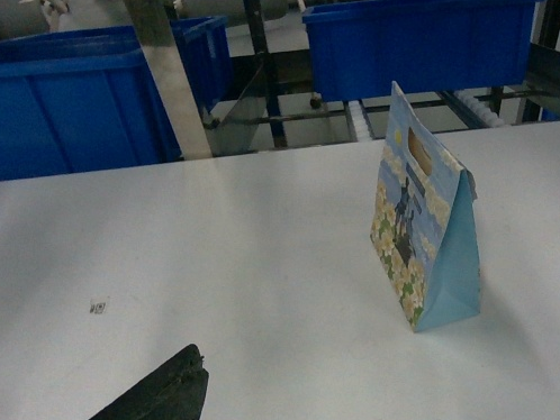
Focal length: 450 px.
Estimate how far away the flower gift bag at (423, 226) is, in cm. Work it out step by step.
Real span ≈ 15.8 cm
Opposite edges: (417, 119), (429, 326)
Apparent span = √((429 − 417)² + (326 − 119)²) = 207 px
Distance = focal length × real span ÷ apparent span = 450 × 15.8 ÷ 207 = 34.3 cm
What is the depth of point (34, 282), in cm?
44.2
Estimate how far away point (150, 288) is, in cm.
42.4
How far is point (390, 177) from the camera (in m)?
0.370
